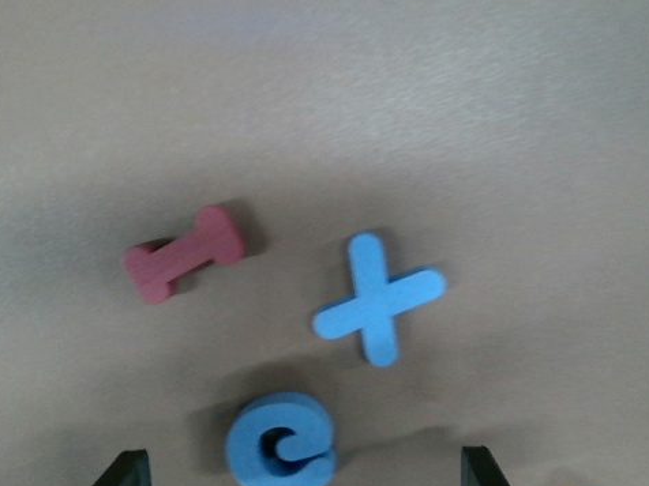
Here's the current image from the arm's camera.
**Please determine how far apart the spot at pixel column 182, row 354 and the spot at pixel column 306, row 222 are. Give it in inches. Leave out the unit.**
2.1

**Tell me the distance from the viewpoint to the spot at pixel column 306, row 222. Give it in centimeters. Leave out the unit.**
15.2

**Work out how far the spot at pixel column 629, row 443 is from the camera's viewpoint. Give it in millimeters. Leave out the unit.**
159

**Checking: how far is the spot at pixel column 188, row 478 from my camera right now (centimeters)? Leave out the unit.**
16.3

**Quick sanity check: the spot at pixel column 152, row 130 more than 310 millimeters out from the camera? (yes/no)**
no

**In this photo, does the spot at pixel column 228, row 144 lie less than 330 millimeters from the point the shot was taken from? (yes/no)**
yes

